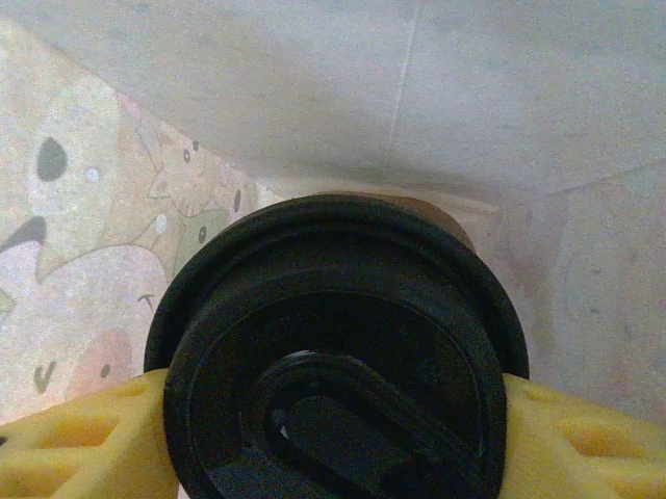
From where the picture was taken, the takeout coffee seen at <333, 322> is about 3.0 inches away.
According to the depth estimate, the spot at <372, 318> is 3.0 inches from the camera.
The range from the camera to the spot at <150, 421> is 2.9 inches.
